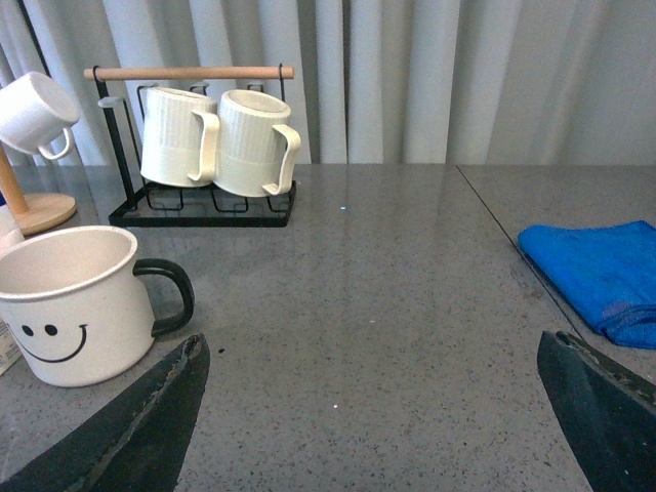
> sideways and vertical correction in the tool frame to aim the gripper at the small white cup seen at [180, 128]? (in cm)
Go 16.8 cm left and 3.5 cm down.
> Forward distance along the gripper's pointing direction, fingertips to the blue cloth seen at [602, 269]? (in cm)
Roughly 24.8 cm.
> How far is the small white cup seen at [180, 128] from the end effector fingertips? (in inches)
Roughly 15.9 in.
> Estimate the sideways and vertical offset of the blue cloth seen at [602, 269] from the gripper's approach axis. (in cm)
Shift 25.0 cm right and 13.7 cm down.
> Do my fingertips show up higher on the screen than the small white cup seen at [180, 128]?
No.
